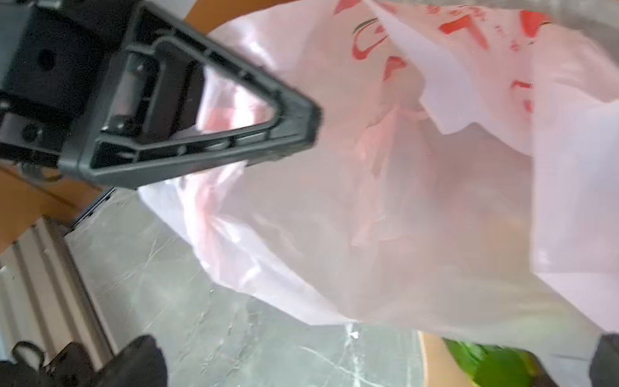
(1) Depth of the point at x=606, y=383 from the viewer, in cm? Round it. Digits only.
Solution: 9
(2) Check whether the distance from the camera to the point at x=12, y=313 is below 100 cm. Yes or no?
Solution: yes
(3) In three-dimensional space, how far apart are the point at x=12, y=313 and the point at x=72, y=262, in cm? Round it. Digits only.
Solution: 8
